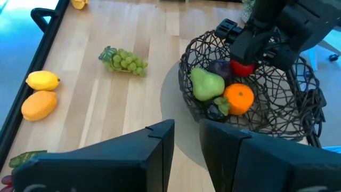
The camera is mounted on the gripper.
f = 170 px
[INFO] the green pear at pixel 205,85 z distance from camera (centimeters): 40
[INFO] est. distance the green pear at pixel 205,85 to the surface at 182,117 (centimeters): 10
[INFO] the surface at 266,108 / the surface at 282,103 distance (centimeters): 5
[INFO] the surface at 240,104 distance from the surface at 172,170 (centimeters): 21
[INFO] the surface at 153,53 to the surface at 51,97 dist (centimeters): 29
